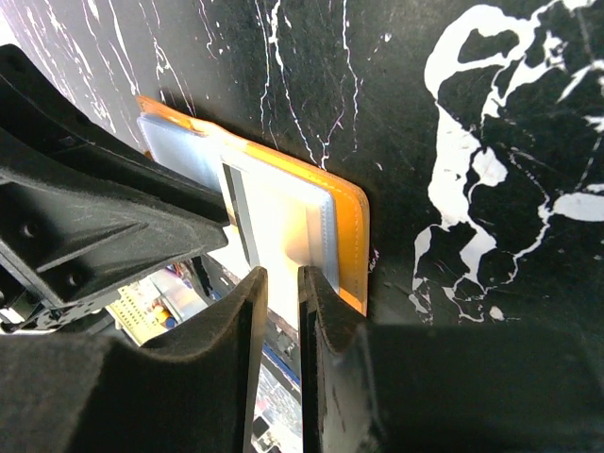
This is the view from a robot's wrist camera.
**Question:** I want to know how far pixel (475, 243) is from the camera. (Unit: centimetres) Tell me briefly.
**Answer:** Pixel (475, 243) sits 9.3 cm from the camera.

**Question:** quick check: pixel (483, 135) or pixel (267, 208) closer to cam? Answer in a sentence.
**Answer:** Of pixel (483, 135) and pixel (267, 208), the camera is closer to pixel (483, 135).

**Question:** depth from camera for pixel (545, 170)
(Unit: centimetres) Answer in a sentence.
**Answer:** In this image, the depth of pixel (545, 170) is roughly 7.1 cm.

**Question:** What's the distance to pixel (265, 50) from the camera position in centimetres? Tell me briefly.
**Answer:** Judging by eye, pixel (265, 50) is 11.4 cm from the camera.

